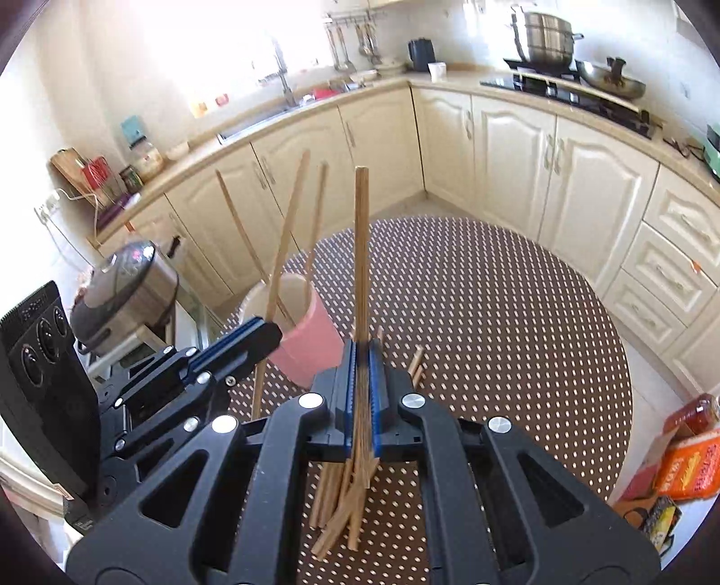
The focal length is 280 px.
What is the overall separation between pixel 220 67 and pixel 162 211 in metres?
0.964

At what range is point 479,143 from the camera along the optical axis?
3.354 ft

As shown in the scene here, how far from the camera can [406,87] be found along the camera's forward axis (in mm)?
1133

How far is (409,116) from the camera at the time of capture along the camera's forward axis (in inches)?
48.85

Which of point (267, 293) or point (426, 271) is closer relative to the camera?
point (267, 293)

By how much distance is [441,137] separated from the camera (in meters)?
1.206

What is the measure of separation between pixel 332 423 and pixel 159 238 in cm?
123.4

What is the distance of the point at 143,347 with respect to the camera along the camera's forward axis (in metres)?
0.506

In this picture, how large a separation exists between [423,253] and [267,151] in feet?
3.017

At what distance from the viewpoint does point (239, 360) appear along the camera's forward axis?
13.2cm

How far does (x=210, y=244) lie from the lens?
1106 millimetres

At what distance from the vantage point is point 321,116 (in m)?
1.038

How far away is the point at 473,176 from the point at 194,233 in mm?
1287

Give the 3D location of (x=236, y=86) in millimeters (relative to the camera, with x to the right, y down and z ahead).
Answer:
(-731, -1134, 1220)

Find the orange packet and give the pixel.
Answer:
(691, 466)

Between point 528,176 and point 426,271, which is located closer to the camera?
point 426,271

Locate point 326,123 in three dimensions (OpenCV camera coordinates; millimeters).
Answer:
(-153, -681, 1067)

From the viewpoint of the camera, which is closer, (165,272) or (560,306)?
(560,306)
